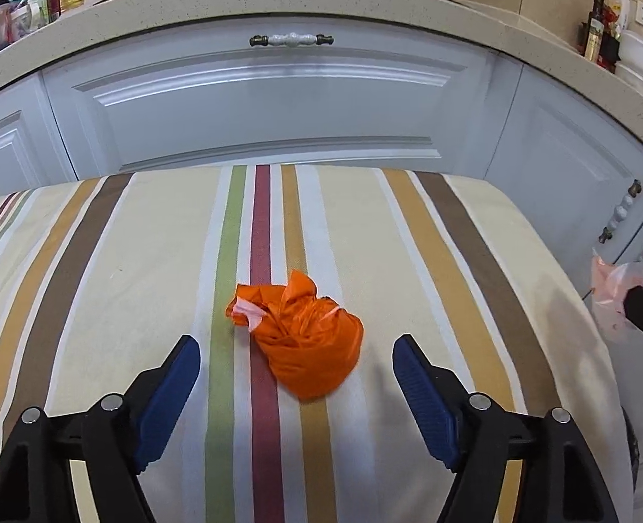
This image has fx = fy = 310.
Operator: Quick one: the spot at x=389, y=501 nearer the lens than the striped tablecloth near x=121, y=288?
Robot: yes
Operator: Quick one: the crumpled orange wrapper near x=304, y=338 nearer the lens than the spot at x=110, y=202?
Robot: yes
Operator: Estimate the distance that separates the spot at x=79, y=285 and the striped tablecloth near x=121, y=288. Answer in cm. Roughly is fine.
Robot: My estimate is 4 centimeters.
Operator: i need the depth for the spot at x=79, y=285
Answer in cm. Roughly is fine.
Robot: Maybe 15 centimeters.
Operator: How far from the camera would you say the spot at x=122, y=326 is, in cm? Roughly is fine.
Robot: Approximately 14 centimeters.
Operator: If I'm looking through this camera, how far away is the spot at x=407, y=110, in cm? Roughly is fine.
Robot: Approximately 50 centimeters.
